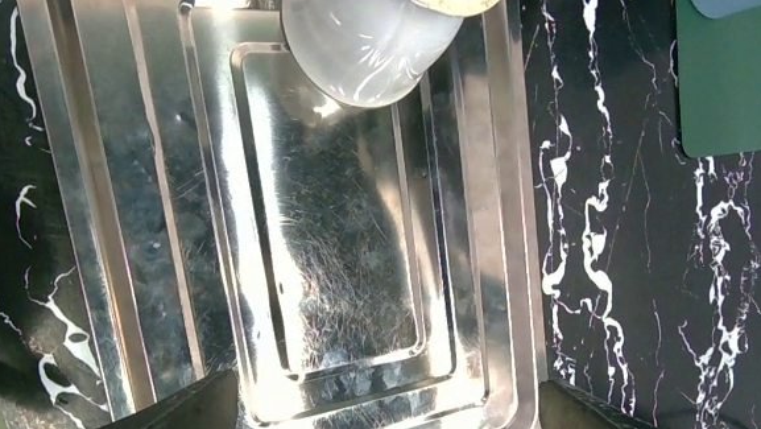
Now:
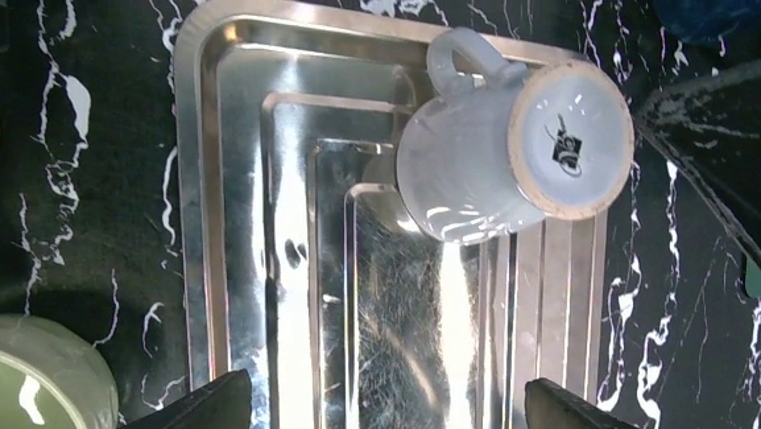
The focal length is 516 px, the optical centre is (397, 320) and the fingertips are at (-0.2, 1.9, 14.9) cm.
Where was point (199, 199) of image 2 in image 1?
[54, 61]
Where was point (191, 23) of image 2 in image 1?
out of view
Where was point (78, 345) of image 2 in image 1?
out of view
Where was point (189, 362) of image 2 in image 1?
[73, 247]
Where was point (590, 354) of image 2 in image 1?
[526, 221]
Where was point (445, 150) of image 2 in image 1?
out of view
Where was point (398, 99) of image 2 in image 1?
out of view
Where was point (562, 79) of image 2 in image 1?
out of view
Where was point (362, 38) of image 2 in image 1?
out of view
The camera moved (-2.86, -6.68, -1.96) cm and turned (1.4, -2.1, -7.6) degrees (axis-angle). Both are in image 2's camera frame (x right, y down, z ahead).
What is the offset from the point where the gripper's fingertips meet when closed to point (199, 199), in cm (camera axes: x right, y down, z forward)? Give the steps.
Match in image 1: (54, 61)
Lens distortion: small
Corrected for the turn = (54, 61) rotated by (-1.4, 2.1, 7.6) degrees = (119, 42)
Shift in y = 42 - 199 = -157 px
Pixels from centre = 42 - 320 = -278 px
Depth = (focal length * move down - pixels from centre * move ahead) / shift = (516 * (-6.68) - (-278) * (-1.96)) / (-157) = (-3446.88 - 544.88) / (-157) = -3991.76 / (-157) = 25.4 cm
Right of the camera = (x - centre x) * depth / focal length = (199 - 397) * 25.4 / 516 = -9.7 cm
Down from the camera = (y - centre y) * depth / focal length = (199 - 320) * 25.4 / 516 = -6.0 cm
Offset = (right, down, depth) - fingertips = (-9.7, -6.0, 25.4) - (-0.2, 1.9, 14.9) = (-9.5, -7.9, 10.5) cm
Between the fingers? no
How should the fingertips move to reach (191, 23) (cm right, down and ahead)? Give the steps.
Match in image 1: out of view, so can't triangulate
Estimated depth: about 23.4 cm
Right of the camera: about -9.5 cm
Down from the camera: about -13.7 cm
Offset = (right, down, depth) - fingertips = (-9.5, -13.7, 23.4) - (-0.2, 1.9, 14.9) = (-9.3, -15.6, 8.5) cm
Between the fingers? no
